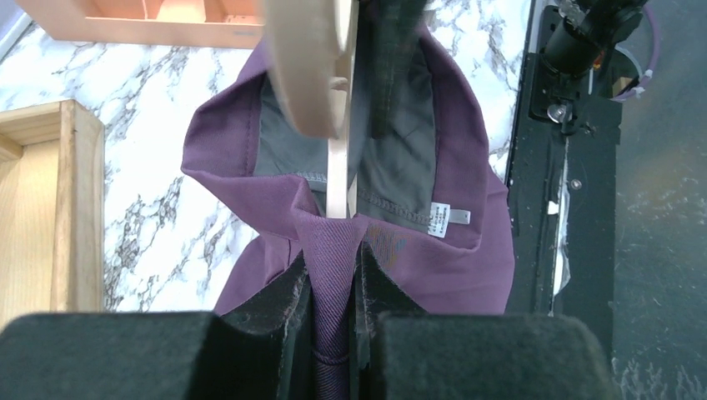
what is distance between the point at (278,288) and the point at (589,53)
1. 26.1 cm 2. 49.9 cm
2
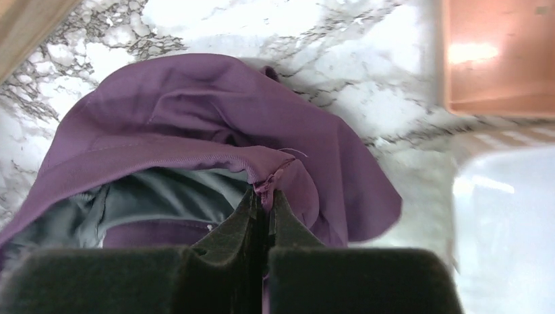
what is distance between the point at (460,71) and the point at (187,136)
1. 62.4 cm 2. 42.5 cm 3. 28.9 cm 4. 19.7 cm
4
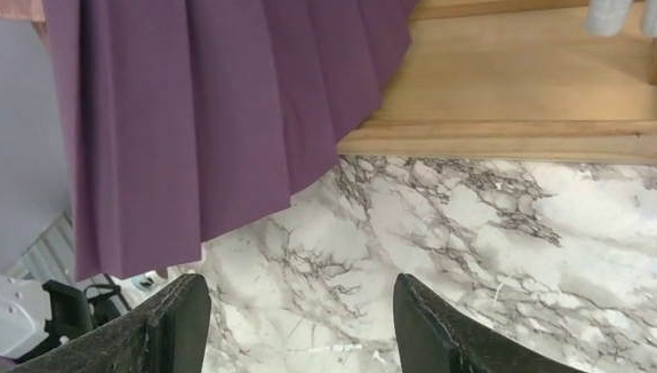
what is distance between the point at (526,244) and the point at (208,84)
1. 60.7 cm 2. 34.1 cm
2
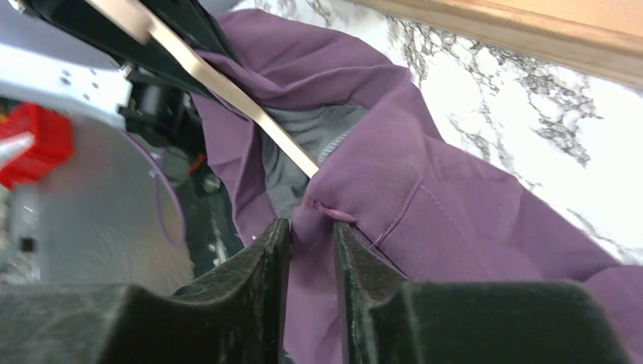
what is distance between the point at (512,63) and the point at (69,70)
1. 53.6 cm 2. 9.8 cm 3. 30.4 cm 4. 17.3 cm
1
